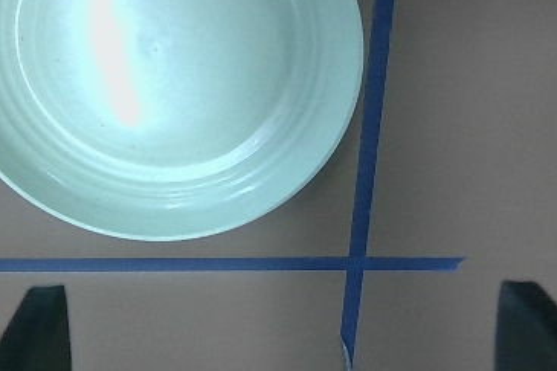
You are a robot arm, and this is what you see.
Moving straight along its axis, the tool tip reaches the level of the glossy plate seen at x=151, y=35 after 7.7 in.
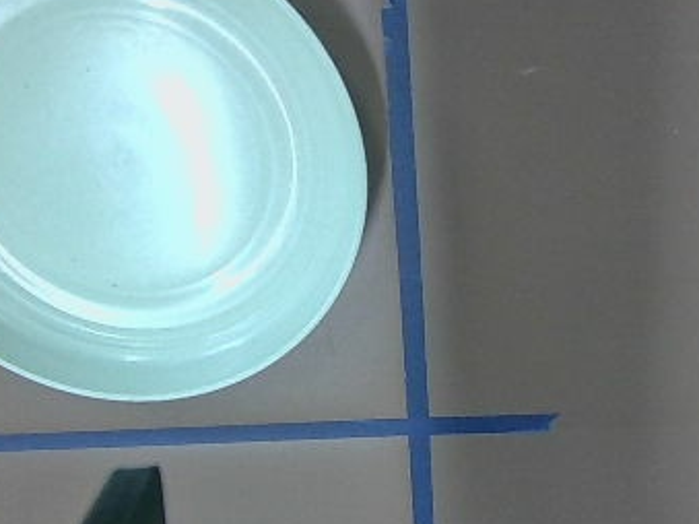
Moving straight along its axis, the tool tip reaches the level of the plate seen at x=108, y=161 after 9.0 in.
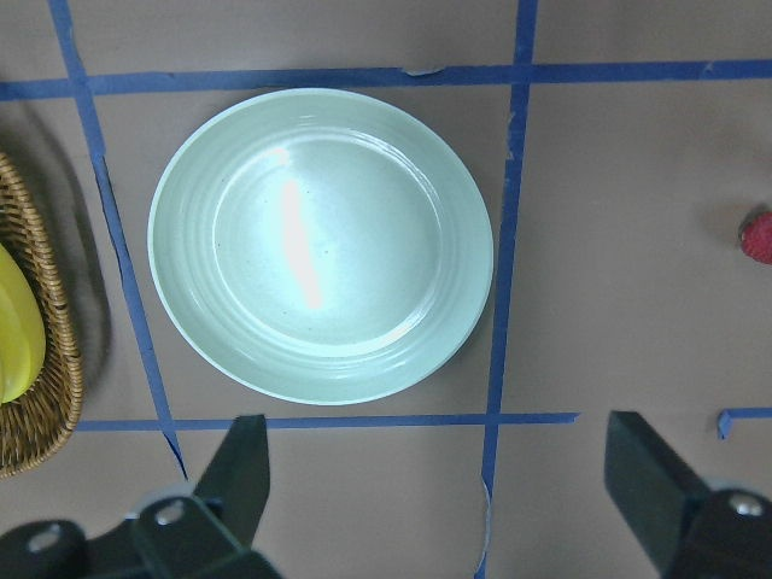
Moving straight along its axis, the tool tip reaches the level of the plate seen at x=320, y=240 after 7.3 in.
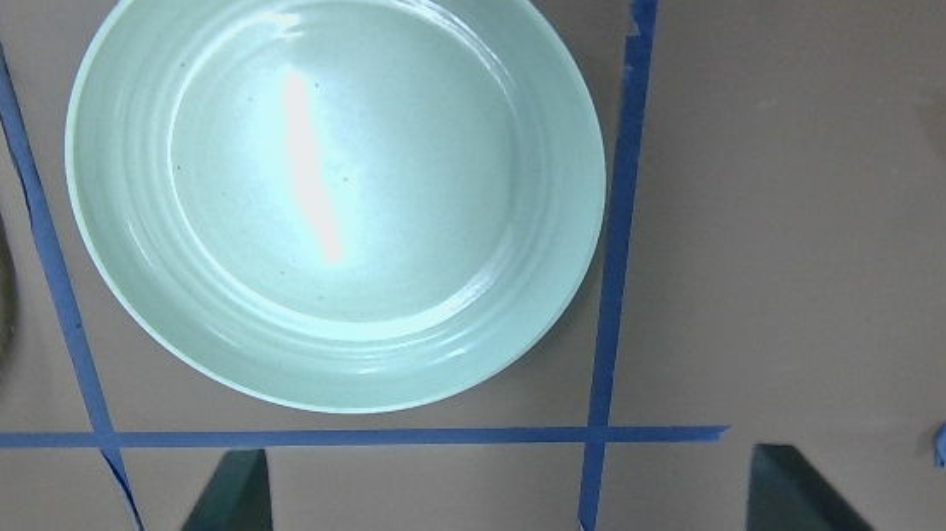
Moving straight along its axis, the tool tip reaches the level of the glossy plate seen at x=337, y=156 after 6.2 in.
